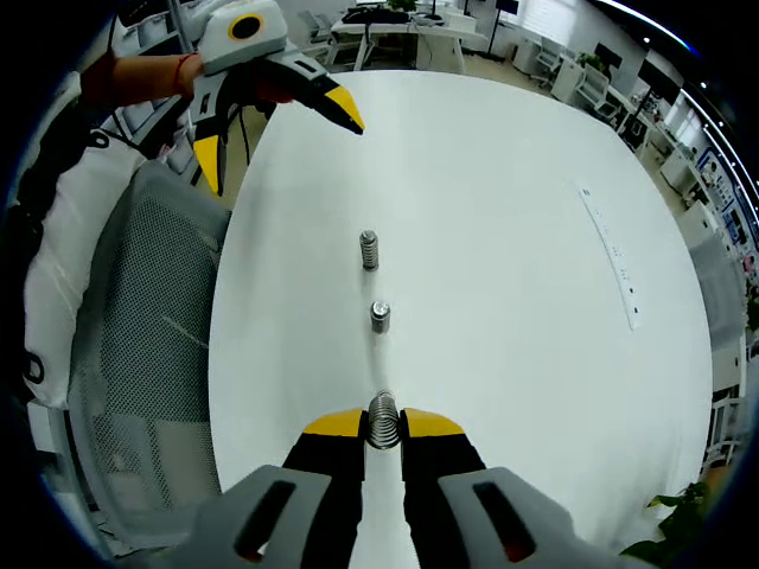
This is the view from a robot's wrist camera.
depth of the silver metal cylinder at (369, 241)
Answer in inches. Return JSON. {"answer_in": 8.3}
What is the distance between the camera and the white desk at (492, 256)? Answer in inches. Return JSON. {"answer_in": 10.7}
